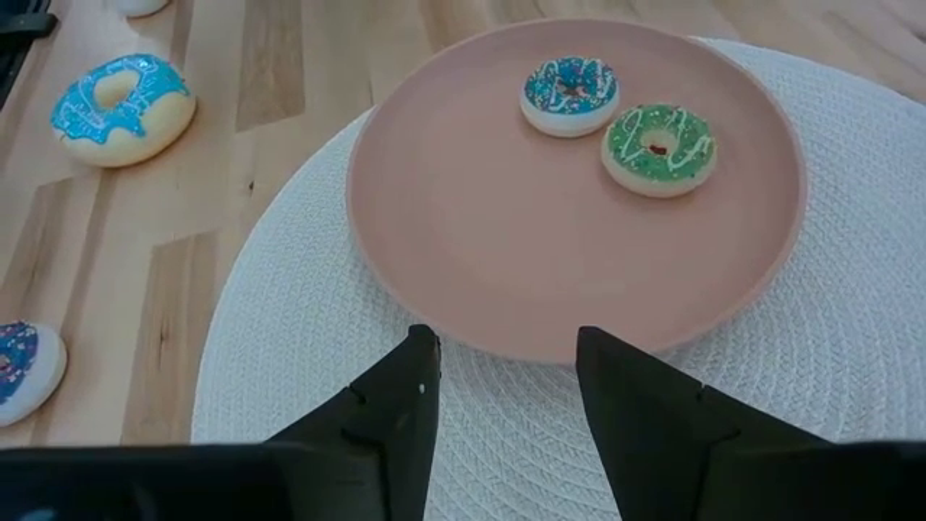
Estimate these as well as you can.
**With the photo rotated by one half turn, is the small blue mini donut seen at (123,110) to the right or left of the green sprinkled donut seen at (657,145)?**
right

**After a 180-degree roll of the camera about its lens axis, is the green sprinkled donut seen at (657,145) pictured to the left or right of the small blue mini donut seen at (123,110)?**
left

